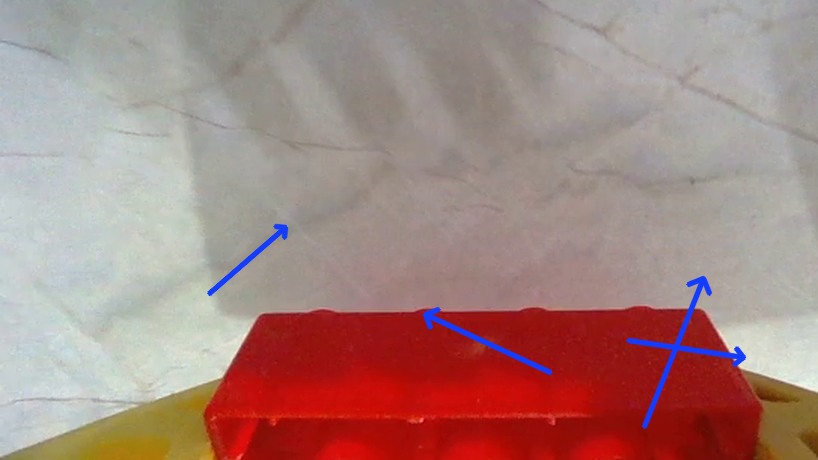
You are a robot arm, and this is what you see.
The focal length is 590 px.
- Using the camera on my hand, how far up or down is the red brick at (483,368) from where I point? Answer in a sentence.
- I'd say 1.9 centimeters up.
